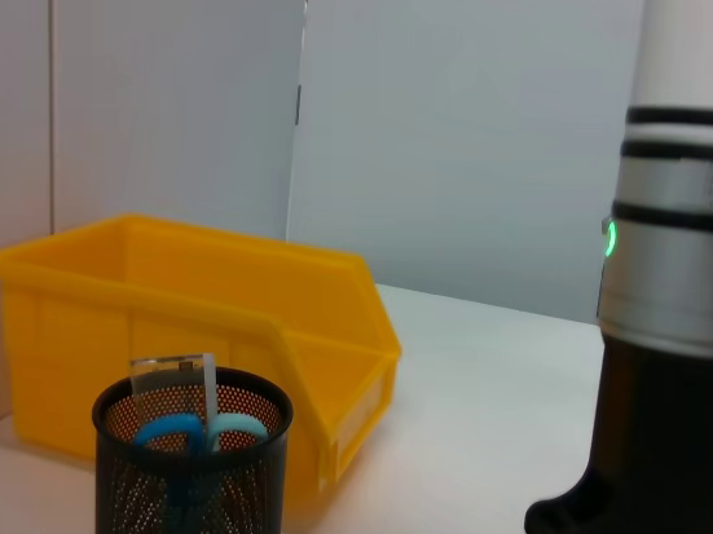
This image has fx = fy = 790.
Q: Compare the pen holder near [192, 479] with the yellow bin near [199, 323]: which one is closer to the camera?
[1] the pen holder
[2] the yellow bin
A: 1
Q: How big is the depth gap between the spot at [546, 73] and the blue-handled scissors near [176, 423]?
[1] 51.6 centimeters
[2] 72.7 centimeters
A: 1
Q: which is deeper the spot at [80, 493] or the spot at [369, 208]
[1] the spot at [369, 208]
[2] the spot at [80, 493]
A: 1
Q: From where this photo was taken, how far away is the spot at [23, 340]?
[1] 46.0 centimeters
[2] 24.6 centimeters
A: 1
Q: Quick check: how far is the spot at [23, 340] from the blue-handled scissors near [176, 423]?
[1] 20.0 centimeters
[2] 10.5 centimeters
[3] 5.5 centimeters
[4] 38.2 centimeters
A: 1
Q: Answer this for the image: the spot at [567, 163] closer to the camera than the spot at [293, 367]?
[1] Yes
[2] No
A: 2
Q: What depth does the camera see the spot at [249, 31] at?
[1] 73.5 centimeters
[2] 120.1 centimeters
A: 1
Q: how far is the yellow bin near [199, 323] from the pen holder near [192, 479] in real life
[1] 12.1 centimeters
[2] 5.6 centimeters
[3] 3.8 centimeters
[4] 8.3 centimeters
A: 1
